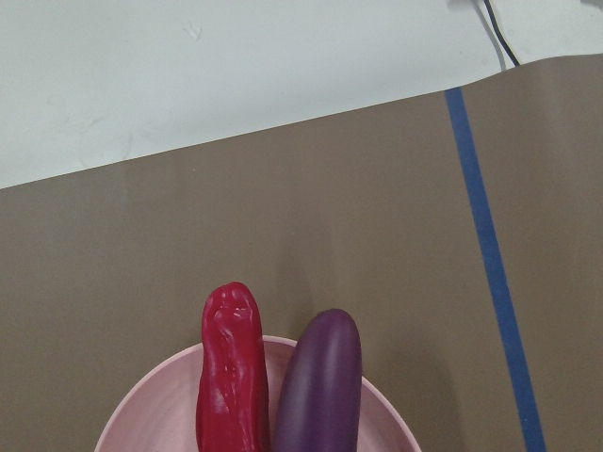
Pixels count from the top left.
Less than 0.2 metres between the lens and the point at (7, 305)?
No
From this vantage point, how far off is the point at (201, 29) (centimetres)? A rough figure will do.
About 44 centimetres.
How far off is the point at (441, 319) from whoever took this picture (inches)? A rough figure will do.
The depth is 10 inches.
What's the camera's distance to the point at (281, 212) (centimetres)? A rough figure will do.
The camera is 29 centimetres from the point at (281, 212).
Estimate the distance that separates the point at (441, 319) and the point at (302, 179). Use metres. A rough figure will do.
Looks like 0.12 metres.
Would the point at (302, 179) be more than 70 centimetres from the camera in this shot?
No
